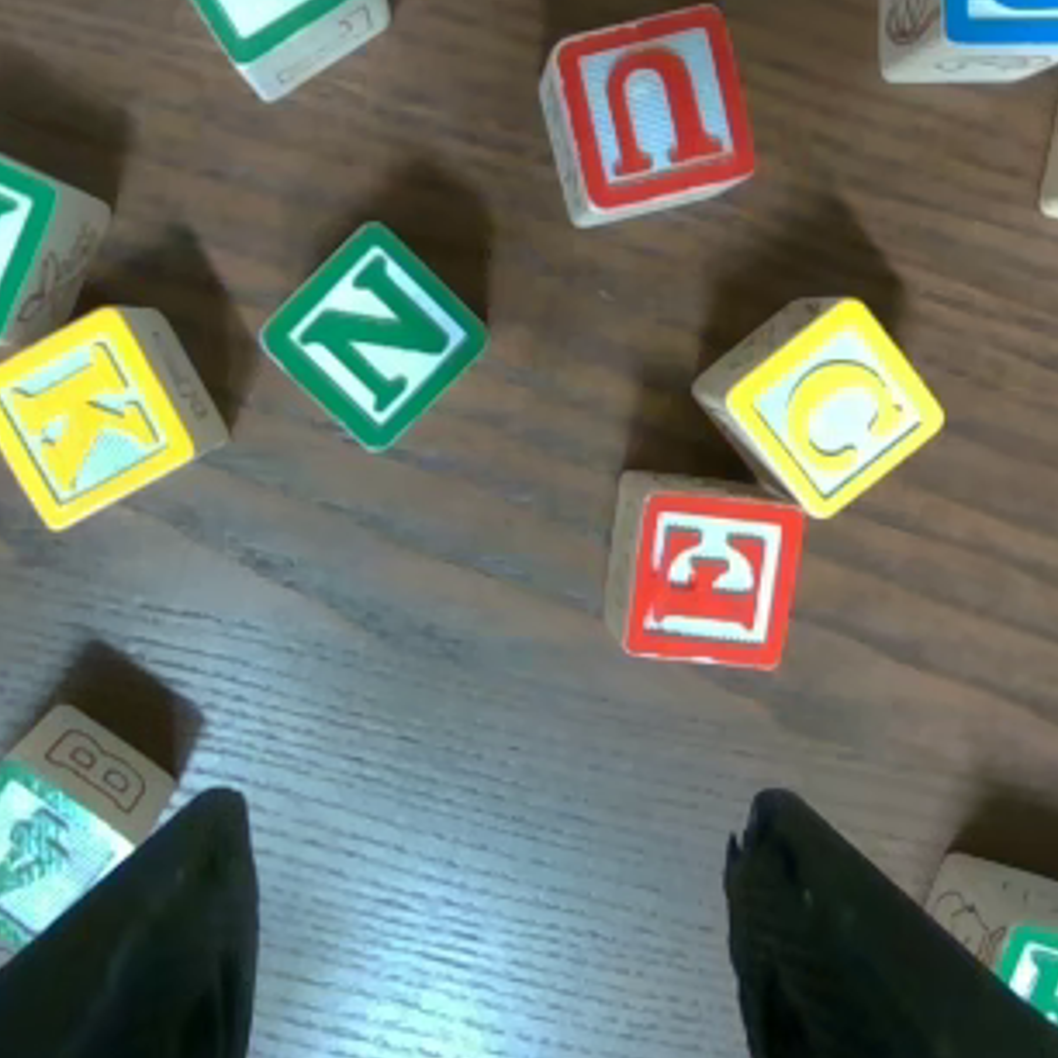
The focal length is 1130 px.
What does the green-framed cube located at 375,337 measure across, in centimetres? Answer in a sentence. Width-wise, the green-framed cube located at 375,337 comes in at 3.0 centimetres.
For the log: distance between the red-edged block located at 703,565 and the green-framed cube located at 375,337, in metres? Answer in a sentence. Taking depth into account, the red-edged block located at 703,565 and the green-framed cube located at 375,337 are 0.070 metres apart.
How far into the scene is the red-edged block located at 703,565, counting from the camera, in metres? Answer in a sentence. The red-edged block located at 703,565 has a depth from the camera of 0.200 metres.
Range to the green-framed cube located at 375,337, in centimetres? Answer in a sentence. Seen from the camera, the green-framed cube located at 375,337 lies at a depth of 19.4 centimetres.
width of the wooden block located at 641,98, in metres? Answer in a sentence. The breadth of the wooden block located at 641,98 is about 0.034 metres.
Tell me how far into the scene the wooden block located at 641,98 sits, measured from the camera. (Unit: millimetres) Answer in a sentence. The wooden block located at 641,98 is at a depth of 191 millimetres.
